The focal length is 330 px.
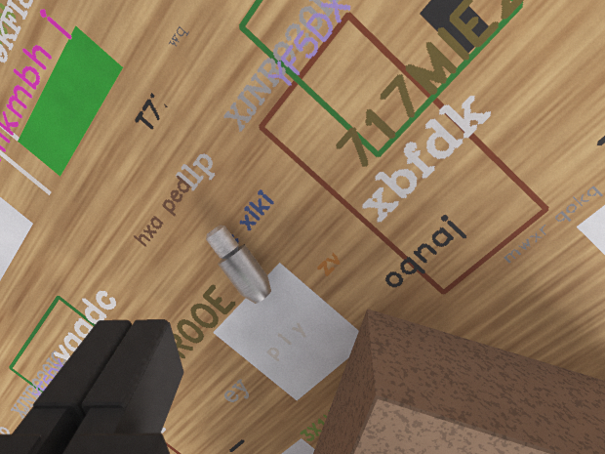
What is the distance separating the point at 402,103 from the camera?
132mm

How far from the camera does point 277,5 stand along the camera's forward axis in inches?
5.03

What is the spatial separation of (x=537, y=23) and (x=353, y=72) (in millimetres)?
67

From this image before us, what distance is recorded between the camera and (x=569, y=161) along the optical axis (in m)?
0.130

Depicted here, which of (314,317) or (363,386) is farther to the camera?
(314,317)

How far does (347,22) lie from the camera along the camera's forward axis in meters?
0.126

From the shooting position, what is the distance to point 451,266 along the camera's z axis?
5.86 inches

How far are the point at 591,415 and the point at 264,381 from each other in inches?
5.67

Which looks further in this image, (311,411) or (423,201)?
(311,411)

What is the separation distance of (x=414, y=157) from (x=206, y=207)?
9.7 centimetres

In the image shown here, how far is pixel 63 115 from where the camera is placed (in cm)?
15.3

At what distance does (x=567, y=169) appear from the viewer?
0.429ft

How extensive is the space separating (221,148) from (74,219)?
89 millimetres

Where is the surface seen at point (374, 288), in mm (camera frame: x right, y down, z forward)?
(34, 29, 157)

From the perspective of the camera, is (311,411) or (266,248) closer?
(266,248)

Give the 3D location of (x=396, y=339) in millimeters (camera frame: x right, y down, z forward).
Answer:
(41, 48, 142)

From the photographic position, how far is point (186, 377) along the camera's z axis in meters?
0.189
